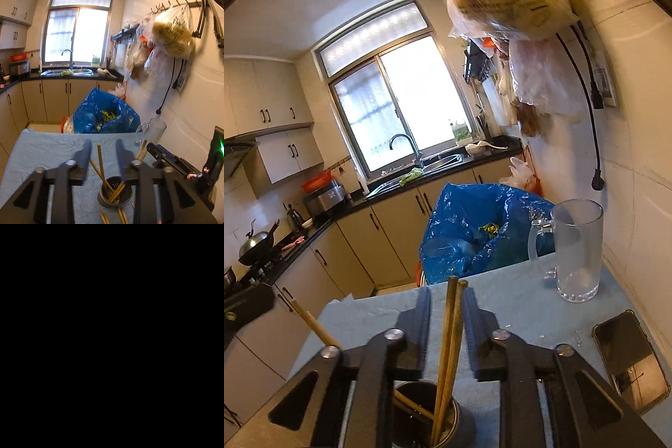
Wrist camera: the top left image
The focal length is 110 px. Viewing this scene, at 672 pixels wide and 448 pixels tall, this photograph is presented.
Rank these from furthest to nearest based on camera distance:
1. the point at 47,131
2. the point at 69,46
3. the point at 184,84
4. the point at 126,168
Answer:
the point at 69,46
the point at 47,131
the point at 184,84
the point at 126,168

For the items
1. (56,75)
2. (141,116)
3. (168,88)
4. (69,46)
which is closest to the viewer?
(168,88)

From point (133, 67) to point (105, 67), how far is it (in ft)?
3.100

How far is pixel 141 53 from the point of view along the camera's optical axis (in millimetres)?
716

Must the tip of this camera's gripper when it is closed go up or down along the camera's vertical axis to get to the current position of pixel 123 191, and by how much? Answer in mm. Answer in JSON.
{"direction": "down", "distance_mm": 173}

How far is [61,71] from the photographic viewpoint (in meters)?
1.341

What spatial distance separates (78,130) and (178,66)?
2.329ft

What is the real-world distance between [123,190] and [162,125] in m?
0.302

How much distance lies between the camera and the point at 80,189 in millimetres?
261

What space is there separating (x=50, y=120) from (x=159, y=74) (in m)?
1.547

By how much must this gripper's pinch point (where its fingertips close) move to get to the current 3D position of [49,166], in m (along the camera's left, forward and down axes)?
(0.213, 0.167, 0.160)

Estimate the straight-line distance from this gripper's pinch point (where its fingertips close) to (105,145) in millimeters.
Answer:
345

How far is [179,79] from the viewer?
1.580 ft

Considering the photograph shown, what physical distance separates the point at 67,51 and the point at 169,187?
2028mm

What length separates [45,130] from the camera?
1316 millimetres

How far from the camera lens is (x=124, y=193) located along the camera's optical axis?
0.724ft

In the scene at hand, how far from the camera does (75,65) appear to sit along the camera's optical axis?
1.587 meters

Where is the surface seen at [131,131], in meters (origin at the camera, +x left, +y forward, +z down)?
(-0.132, 0.691, 0.127)

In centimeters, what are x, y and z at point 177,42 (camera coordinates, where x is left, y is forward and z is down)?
(-30.1, 32.8, -31.0)

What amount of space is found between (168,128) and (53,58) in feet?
6.526

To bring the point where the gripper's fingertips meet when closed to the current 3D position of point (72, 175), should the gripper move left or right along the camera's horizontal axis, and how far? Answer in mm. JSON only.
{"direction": "left", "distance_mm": 17}

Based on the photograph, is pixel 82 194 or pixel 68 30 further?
pixel 68 30

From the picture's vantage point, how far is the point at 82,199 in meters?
0.230

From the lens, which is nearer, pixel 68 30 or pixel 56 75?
pixel 56 75

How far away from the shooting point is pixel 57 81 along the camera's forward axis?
1162 mm

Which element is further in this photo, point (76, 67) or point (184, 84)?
point (76, 67)

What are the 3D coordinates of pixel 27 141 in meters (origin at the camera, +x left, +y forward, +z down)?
(0.380, 0.354, 0.131)
